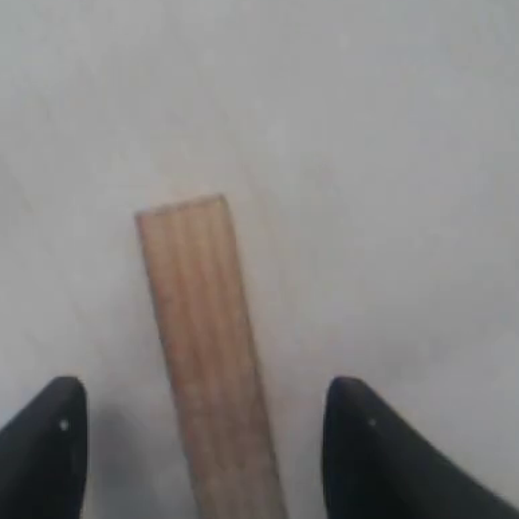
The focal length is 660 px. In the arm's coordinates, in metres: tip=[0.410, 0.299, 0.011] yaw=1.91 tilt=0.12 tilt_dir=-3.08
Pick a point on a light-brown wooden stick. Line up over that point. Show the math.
Light-brown wooden stick: pixel (189, 239)
Going straight down, the gripper lands at: (206, 387)
Gap right in the picture ≈ -0.004 m
Gap up in the picture ≈ 0.031 m
Picture right, in the arm's axes = (cos(yaw), sin(yaw)) = (cos(1.91), sin(1.91)) = (-0.333, 0.943)
Picture up, in the arm's axes = (-sin(yaw), cos(yaw)) = (-0.943, -0.333)
Move = gap right * picture right + gap up * picture up = -0.004 * (-0.333, 0.943) + 0.031 * (-0.943, -0.333) = (-0.028, -0.014) m
New position = tip + move = (0.410, 0.299) + (-0.028, -0.014) = (0.382, 0.285) m
Distance to move = sqrt((-0.028)^2 + (-0.014)^2) = 0.031 m
Lined up before moving (within 0.02 m)? 0.031 >= 0.02, so no
